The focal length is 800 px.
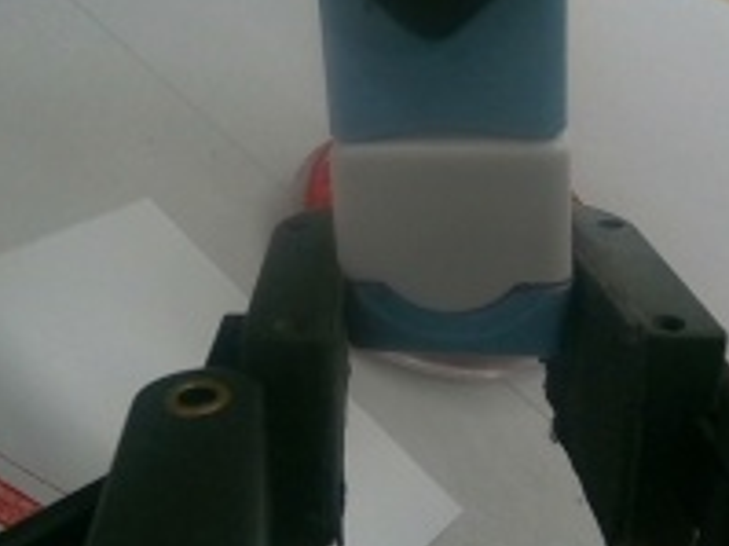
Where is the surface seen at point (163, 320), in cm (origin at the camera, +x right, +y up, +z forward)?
(-4.2, -1.0, 17.0)

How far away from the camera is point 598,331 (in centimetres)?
7.8

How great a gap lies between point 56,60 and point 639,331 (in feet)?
0.669

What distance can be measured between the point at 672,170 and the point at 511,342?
19.9 centimetres

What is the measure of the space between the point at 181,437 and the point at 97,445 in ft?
0.303

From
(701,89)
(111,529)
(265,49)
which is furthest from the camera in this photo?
(701,89)

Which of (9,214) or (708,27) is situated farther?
(708,27)

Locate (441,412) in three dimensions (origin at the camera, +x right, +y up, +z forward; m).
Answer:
(0.016, -0.029, 0.169)

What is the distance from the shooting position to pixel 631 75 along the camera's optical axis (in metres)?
0.303

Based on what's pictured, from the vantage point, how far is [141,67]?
0.233 m

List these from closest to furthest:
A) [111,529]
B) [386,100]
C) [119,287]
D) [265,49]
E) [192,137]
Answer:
[111,529], [386,100], [119,287], [192,137], [265,49]

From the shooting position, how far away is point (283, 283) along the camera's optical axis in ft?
0.261

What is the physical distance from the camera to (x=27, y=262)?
17.3 centimetres

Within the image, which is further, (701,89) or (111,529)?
(701,89)

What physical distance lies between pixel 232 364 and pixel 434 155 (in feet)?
0.090

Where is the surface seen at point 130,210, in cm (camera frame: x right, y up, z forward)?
(-5.6, 1.5, 19.1)

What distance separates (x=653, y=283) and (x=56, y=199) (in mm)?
150

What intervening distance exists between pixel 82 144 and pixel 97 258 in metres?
0.041

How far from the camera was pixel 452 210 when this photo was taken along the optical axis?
3.12 inches

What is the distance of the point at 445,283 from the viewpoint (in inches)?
3.26

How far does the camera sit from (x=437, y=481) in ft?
0.517

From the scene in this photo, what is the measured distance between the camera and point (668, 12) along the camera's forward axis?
35.9cm

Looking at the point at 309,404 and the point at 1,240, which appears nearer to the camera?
the point at 309,404
